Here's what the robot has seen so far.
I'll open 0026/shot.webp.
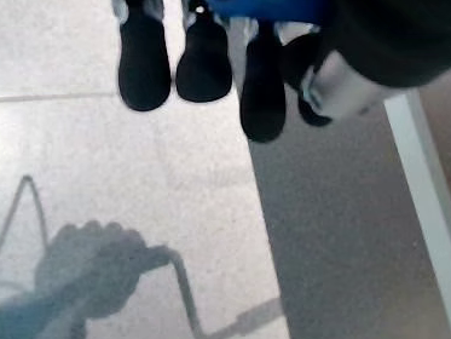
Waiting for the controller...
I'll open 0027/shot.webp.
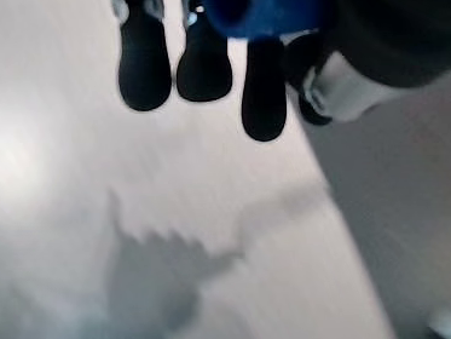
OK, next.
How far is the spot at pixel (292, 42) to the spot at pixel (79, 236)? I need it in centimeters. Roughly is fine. around 29cm
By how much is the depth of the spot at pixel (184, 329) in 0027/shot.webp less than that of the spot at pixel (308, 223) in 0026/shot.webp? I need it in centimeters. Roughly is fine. 18cm
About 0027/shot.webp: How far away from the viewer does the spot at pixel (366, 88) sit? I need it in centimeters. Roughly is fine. around 9cm
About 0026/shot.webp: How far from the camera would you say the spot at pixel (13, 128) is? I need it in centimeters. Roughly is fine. around 40cm
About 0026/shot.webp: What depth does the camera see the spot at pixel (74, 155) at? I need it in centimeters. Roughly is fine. around 42cm
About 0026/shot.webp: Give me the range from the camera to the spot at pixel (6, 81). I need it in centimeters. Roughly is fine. around 41cm
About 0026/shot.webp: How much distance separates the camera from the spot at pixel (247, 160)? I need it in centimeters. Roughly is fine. around 51cm
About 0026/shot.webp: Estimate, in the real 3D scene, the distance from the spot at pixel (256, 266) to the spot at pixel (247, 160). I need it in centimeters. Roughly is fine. around 14cm
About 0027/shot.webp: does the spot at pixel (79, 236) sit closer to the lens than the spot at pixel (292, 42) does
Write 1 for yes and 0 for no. 0
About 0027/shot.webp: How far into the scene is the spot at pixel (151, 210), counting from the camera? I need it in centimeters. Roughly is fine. around 37cm
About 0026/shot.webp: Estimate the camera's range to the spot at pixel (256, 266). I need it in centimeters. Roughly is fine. around 49cm
